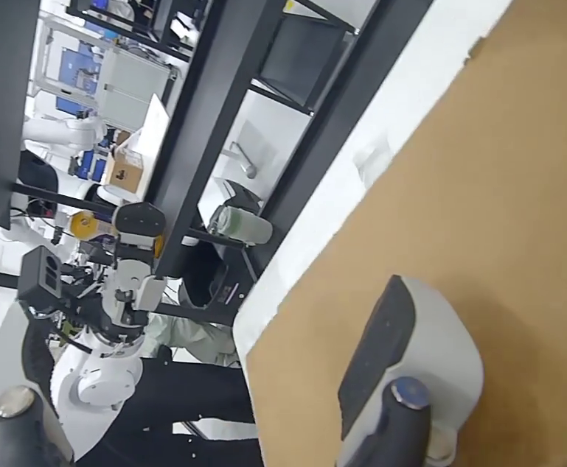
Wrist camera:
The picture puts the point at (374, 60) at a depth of 880 millimeters.
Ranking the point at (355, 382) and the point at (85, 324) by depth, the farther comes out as the point at (85, 324).
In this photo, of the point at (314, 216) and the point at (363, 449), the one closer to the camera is the point at (363, 449).
